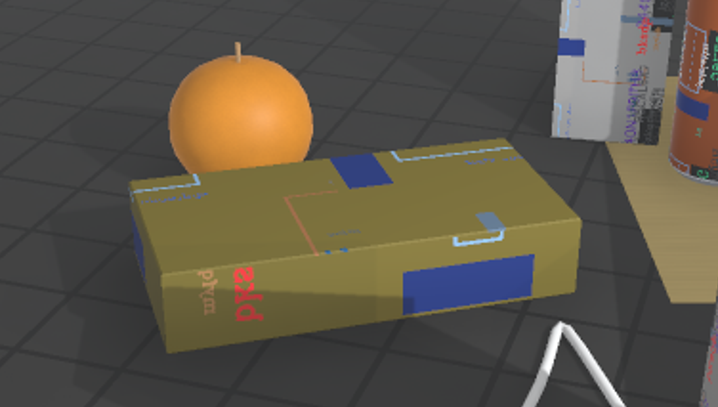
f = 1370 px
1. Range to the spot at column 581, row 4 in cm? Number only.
75.1
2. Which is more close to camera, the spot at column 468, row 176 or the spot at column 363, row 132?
spot at column 468, row 176
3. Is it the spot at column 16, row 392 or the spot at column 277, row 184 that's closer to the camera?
spot at column 16, row 392
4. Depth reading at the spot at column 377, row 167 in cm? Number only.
65.9
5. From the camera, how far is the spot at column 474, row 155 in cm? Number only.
67.2
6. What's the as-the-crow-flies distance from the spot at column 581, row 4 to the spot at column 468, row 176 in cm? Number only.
15.5
